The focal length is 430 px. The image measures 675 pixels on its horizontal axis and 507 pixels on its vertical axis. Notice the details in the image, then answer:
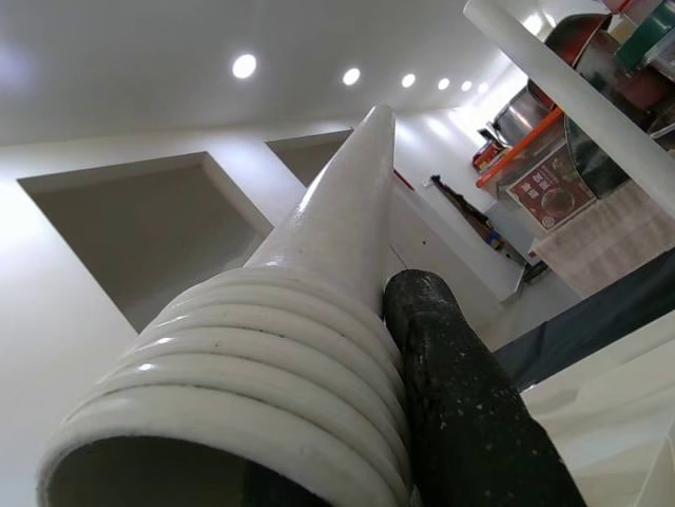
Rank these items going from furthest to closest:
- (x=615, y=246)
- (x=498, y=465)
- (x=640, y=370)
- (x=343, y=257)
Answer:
(x=615, y=246) → (x=640, y=370) → (x=343, y=257) → (x=498, y=465)

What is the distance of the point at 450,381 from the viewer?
0.069 m

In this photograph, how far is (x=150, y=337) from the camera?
75mm

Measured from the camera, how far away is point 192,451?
8.1cm

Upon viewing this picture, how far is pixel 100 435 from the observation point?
0.204 feet

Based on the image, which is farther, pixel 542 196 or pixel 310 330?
pixel 542 196

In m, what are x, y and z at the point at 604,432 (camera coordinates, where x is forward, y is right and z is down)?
(0.352, 0.222, 0.152)

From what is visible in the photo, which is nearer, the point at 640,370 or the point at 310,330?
the point at 310,330

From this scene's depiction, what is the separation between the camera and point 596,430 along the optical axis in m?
0.363

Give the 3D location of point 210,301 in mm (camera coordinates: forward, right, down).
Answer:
(74, -21, 9)

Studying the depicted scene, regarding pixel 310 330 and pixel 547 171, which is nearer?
pixel 310 330

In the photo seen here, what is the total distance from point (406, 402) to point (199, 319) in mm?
37

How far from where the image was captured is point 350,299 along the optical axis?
0.235 ft

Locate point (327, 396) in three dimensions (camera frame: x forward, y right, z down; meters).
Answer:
(0.066, -0.001, 0.023)

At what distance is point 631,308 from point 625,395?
0.215 meters

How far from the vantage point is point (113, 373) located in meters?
0.070

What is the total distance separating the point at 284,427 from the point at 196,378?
0.050 ft

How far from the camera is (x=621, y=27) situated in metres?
1.159

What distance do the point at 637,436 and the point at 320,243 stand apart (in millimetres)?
349

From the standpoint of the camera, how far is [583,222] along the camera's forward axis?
48.69 inches

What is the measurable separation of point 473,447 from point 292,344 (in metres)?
0.031

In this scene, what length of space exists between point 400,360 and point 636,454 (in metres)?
0.336

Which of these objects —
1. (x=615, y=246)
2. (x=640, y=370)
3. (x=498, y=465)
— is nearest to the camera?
(x=498, y=465)
